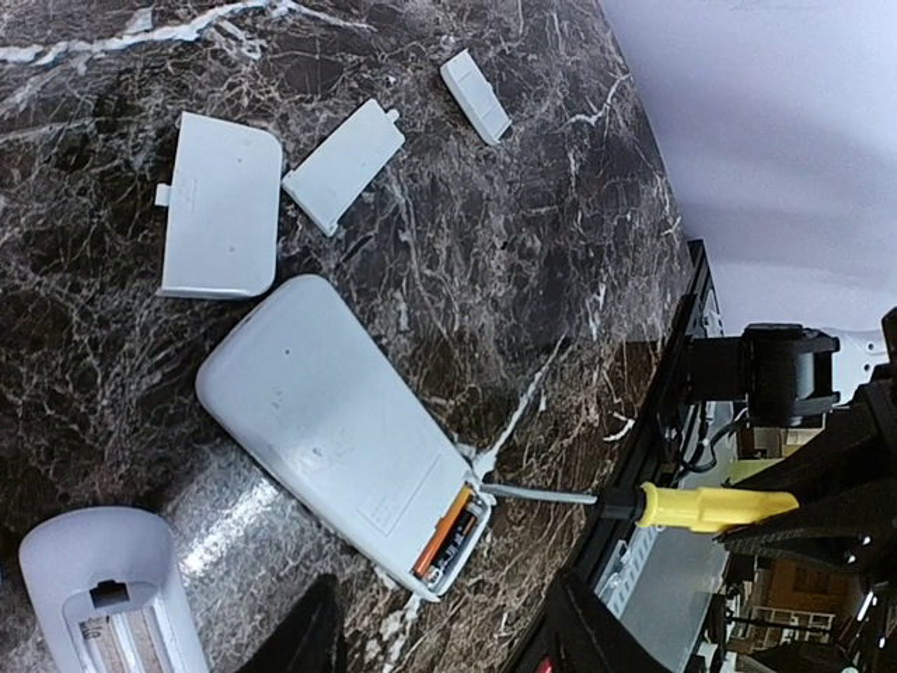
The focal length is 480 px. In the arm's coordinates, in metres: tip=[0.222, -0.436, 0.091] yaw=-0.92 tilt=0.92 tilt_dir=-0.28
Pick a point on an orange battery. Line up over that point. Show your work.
Orange battery: pixel (446, 522)
Where the gripper would land: (278, 518)
Error right in the picture ≈ 0.066 m
Error up in the picture ≈ -0.011 m
Picture right, in the arm's axes = (cos(yaw), sin(yaw)) = (cos(-0.92), sin(-0.92)) = (0.606, -0.796)
Picture up, in the arm's axes = (-sin(yaw), cos(yaw)) = (0.796, 0.606)
Move = error right × picture right + error up × picture up = 0.066 × (0.606, -0.796) + (-0.011) × (0.796, 0.606) = (0.031, -0.059) m
Target = tip + move = (0.222, -0.436) + (0.031, -0.059) = (0.253, -0.495) m
Distance to move = √(0.031² + (-0.059)²) = 0.067 m
Lined up before the move (within 0.02 m)? 0.067 ≥ 0.02, so no
